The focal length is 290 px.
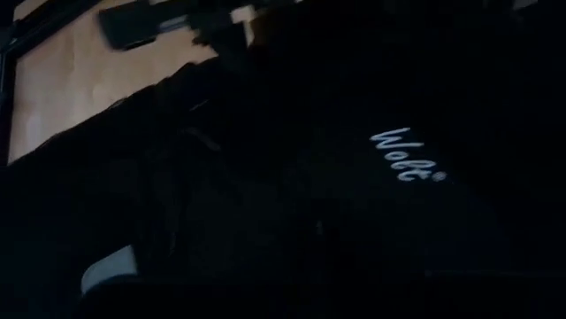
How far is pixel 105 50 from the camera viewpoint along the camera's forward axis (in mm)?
522

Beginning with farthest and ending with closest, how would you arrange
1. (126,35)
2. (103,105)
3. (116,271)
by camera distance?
(103,105) → (116,271) → (126,35)

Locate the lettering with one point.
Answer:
[407,155]

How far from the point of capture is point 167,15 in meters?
0.184

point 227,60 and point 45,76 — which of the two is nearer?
point 227,60

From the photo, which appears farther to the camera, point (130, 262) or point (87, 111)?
point (87, 111)

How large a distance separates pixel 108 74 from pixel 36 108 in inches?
7.33

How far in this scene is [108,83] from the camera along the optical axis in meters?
0.492

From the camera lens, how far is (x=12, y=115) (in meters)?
0.571

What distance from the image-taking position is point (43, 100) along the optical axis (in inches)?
21.57

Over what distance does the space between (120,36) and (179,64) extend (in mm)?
284

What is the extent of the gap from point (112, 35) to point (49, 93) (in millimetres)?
520

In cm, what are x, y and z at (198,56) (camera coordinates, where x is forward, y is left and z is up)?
(43.1, 13.1, 16.0)

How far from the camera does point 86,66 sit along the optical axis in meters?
0.530

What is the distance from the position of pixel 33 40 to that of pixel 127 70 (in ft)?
1.057

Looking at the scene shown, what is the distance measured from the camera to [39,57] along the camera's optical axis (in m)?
0.598

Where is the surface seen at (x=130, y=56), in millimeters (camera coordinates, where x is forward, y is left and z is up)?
(491, 268, 183)

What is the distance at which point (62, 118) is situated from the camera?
1.678 feet
